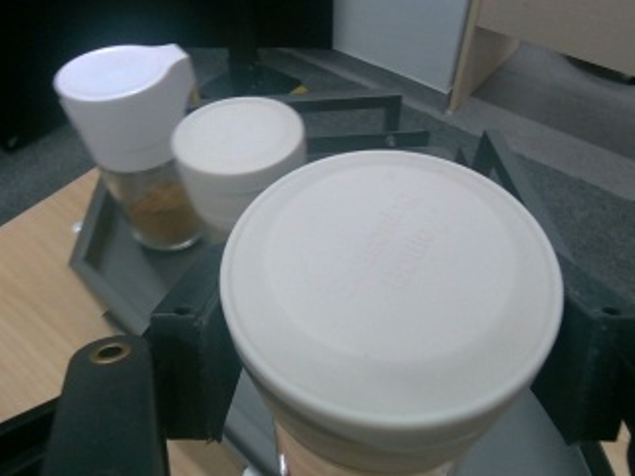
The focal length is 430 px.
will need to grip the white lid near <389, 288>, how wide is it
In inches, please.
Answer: 2.2 in
